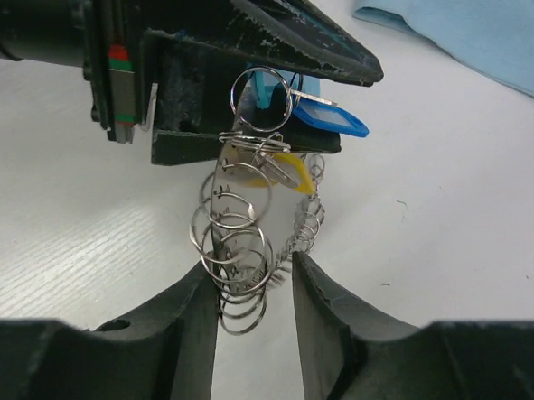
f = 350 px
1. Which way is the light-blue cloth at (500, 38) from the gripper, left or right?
The light-blue cloth at (500, 38) lies to the gripper's right.
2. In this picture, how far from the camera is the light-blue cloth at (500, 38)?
From the lens, the light-blue cloth at (500, 38) is about 324 mm away.
